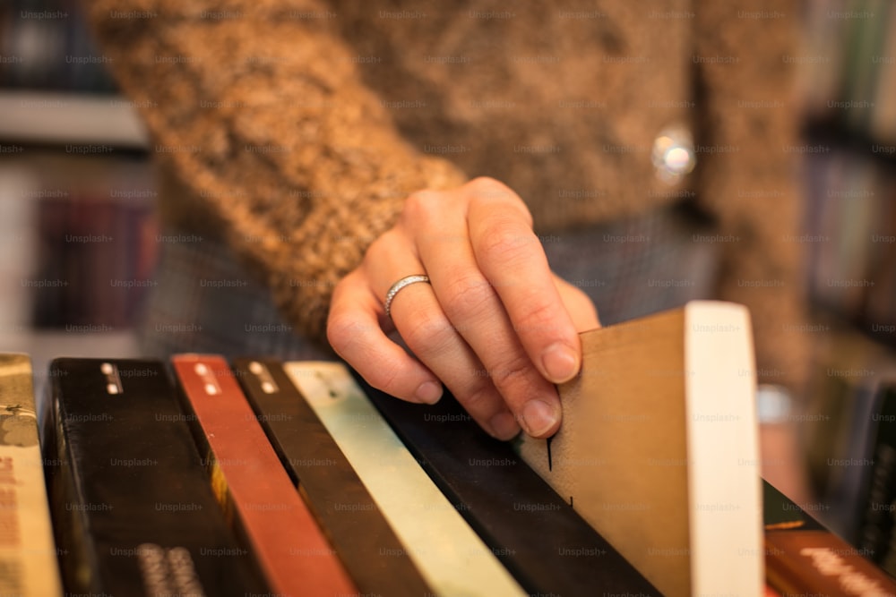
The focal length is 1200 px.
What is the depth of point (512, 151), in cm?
49.3
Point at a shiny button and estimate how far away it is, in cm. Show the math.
Pixel: (674, 153)
Edge pixels: (670, 183), (676, 124)
Apparent size = √((676 − 670)² + (183 − 124)²) = 59 px
Physical size ≈ 2.8 cm
Distance = focal length × physical size / apparent size = 1200 × 2.8 / 59 = 56.9 cm
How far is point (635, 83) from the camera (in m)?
0.528
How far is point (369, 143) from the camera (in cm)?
39.0
